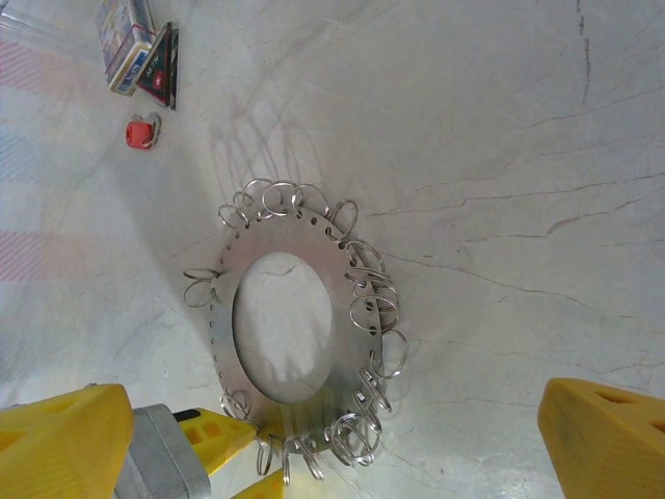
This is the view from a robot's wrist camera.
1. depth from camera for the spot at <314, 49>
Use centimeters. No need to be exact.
approx. 23 cm
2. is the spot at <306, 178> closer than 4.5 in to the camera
no
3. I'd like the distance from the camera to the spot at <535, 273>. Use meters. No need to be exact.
approx. 0.15 m
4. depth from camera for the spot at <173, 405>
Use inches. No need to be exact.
approx. 12 in
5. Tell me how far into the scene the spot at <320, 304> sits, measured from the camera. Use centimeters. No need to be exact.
approx. 22 cm
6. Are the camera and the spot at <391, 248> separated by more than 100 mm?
yes
